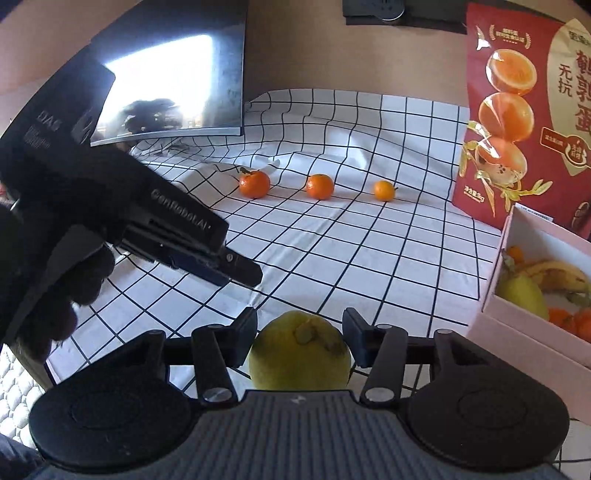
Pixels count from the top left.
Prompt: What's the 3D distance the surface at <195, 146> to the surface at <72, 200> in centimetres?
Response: 56.9

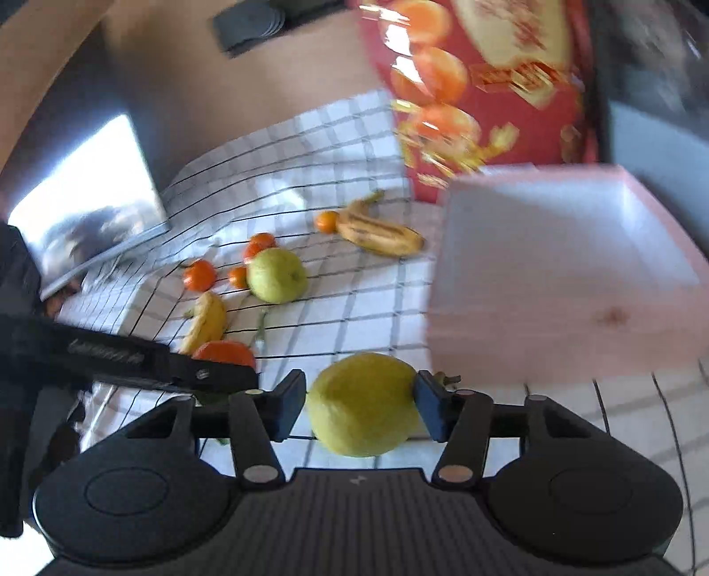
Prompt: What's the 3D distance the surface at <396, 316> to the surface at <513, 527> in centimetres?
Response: 23.4

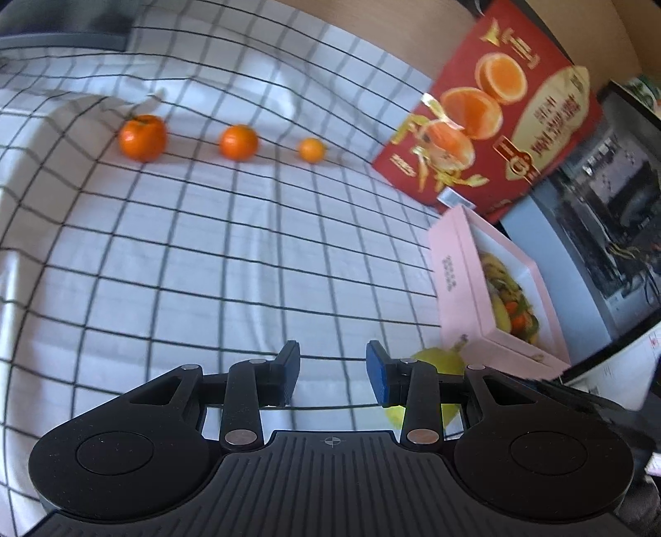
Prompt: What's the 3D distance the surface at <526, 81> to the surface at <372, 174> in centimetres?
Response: 27.1

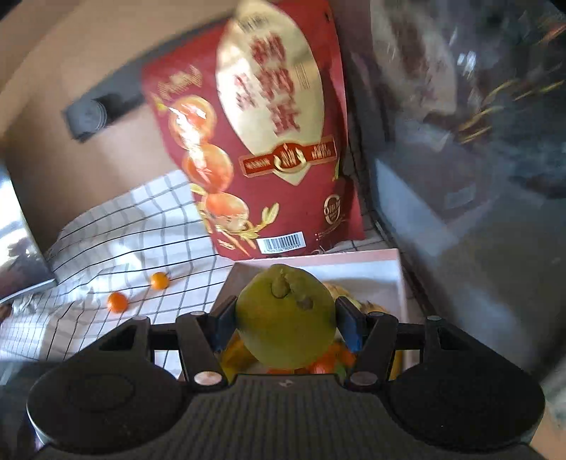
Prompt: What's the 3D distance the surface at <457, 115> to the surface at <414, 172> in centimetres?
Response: 8.9

